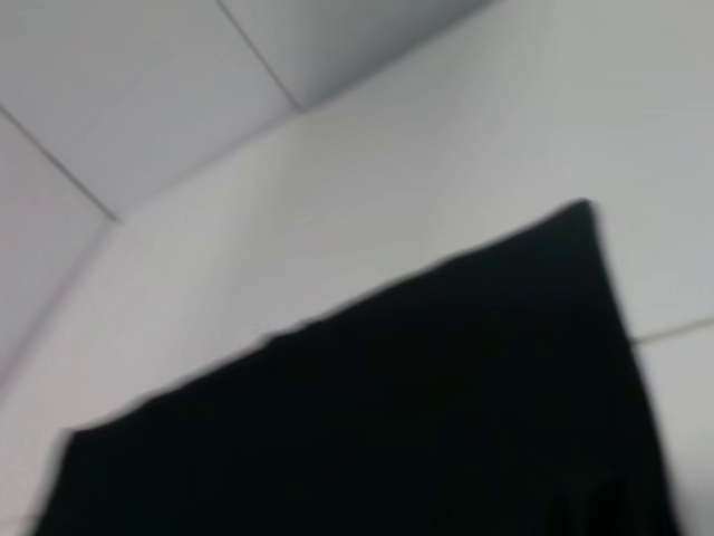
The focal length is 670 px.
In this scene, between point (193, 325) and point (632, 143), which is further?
point (193, 325)

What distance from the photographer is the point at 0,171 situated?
1.027 metres

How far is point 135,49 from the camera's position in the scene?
945mm

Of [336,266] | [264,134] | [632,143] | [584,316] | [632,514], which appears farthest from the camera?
[264,134]

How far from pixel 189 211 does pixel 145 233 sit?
103mm

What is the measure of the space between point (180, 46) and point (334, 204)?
40.5 centimetres

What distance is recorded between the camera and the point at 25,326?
98.8 centimetres

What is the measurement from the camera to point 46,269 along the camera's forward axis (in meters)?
1.043

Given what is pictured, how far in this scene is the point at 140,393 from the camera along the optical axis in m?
0.646

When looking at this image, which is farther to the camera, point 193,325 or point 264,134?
point 264,134

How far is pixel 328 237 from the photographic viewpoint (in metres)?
0.639

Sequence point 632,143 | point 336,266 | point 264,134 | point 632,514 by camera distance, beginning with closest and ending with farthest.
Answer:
point 632,514 < point 632,143 < point 336,266 < point 264,134

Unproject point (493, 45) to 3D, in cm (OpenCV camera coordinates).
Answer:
(13.7, -23.8, 72.1)

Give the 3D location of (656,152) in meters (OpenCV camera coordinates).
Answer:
(0.184, -0.074, 0.429)

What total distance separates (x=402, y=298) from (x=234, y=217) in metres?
0.429

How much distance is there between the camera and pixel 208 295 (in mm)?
720

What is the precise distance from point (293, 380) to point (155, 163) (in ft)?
2.348

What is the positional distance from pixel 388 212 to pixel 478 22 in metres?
0.336

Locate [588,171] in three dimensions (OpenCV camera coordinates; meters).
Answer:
(0.152, -0.066, 0.460)

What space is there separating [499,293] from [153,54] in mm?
720

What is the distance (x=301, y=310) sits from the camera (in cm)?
56.9

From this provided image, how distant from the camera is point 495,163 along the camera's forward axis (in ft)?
1.788

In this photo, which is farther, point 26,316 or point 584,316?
point 26,316
